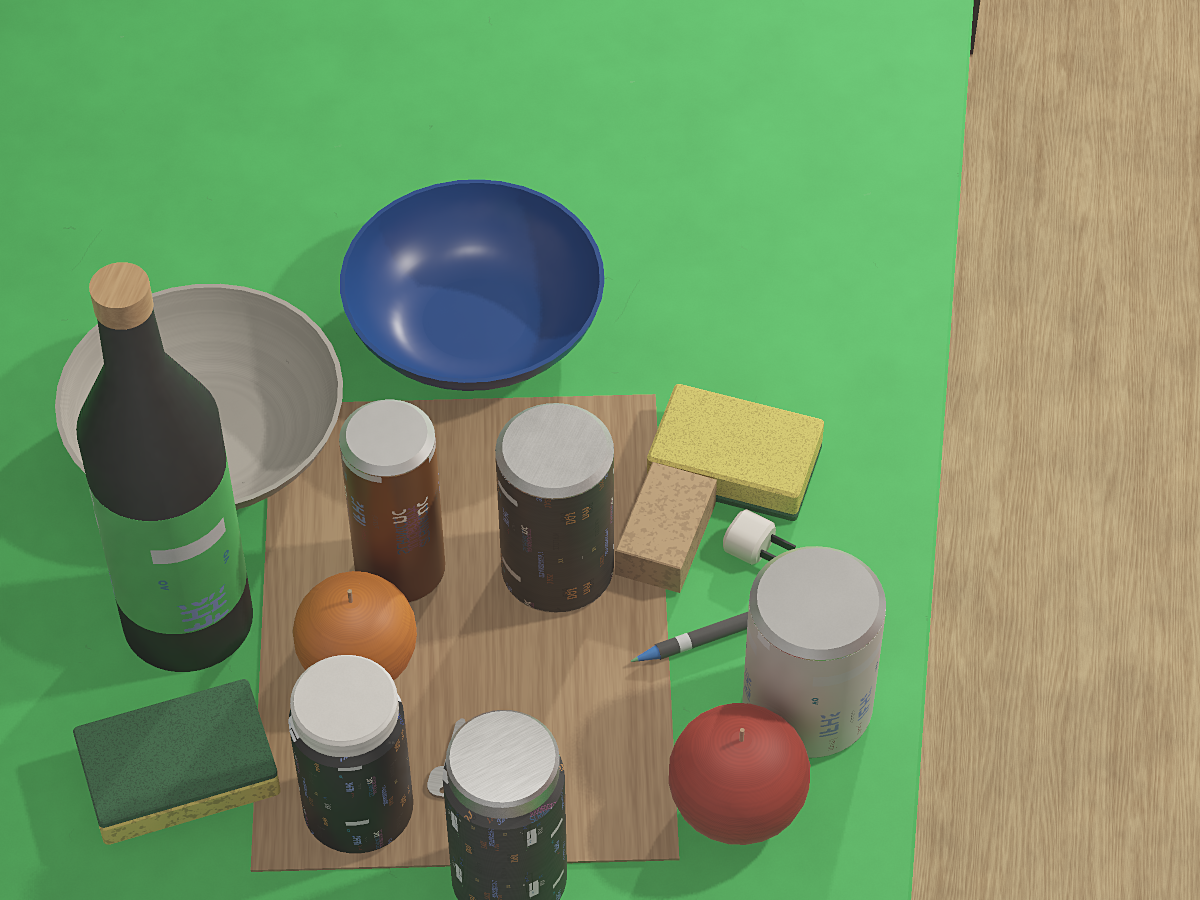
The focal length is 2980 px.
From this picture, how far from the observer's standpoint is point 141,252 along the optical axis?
1.900 metres

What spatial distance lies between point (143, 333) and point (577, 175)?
0.498 metres

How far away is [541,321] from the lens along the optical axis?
1856 mm

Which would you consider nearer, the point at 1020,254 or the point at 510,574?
the point at 510,574

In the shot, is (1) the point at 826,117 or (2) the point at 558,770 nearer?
(2) the point at 558,770

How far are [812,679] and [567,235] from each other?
390 mm

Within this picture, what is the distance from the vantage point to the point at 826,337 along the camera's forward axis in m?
1.856

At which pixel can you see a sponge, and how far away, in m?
(176, 761), 1.643 m

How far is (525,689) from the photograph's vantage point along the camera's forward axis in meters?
1.700

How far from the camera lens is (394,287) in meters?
1.866

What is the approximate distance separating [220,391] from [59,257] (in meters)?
0.159

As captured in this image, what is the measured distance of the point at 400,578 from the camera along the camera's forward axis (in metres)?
1.710

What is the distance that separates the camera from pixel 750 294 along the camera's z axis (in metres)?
1.877

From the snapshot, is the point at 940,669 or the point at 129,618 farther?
the point at 940,669

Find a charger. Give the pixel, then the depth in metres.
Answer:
(752, 538), 1.739 metres

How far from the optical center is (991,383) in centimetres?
290.4

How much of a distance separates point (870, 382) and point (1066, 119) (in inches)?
53.22

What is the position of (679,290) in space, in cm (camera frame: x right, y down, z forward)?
(5.0, -10.1, 188.0)

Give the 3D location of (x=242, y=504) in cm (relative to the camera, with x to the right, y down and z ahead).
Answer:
(-20.8, 3.2, 173.0)
